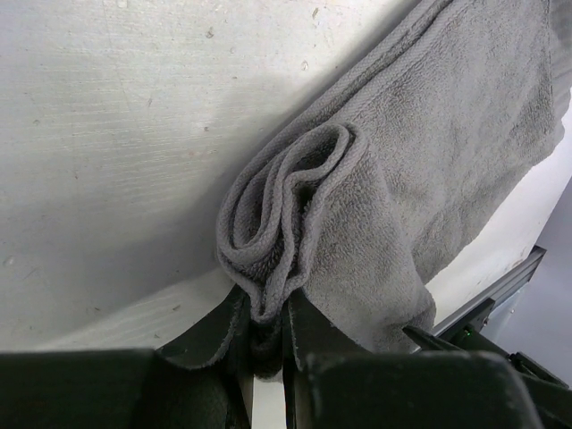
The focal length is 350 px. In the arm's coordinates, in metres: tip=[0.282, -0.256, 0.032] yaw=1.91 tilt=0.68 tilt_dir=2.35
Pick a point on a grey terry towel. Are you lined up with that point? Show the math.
Grey terry towel: at (366, 196)
Where the gripper would land if it went straight down: (245, 248)
Error right in the image ≈ 0.043 m
Error up in the image ≈ 0.027 m
Image right, in the arm's axes = (cos(yaw), sin(yaw)) = (cos(1.91), sin(1.91)) = (-0.333, 0.943)
Image up, in the arm's axes = (-sin(yaw), cos(yaw)) = (-0.943, -0.333)
Move = error right × image right + error up × image up = 0.043 × (-0.333, 0.943) + 0.027 × (-0.943, -0.333) = (-0.040, 0.032) m
Target = tip + move = (0.282, -0.256) + (-0.040, 0.032) = (0.242, -0.224) m
Length of the move = √((-0.040)² + 0.032²) = 0.051 m
Lined up (within 0.02 m)? 0.051 ≥ 0.02, so no
